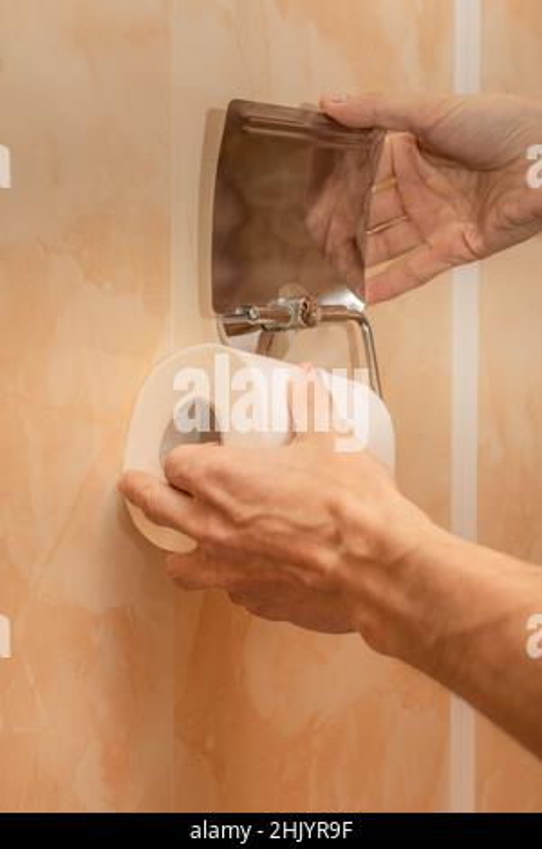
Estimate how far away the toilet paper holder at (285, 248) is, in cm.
116.1
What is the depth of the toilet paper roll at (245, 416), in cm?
108.5
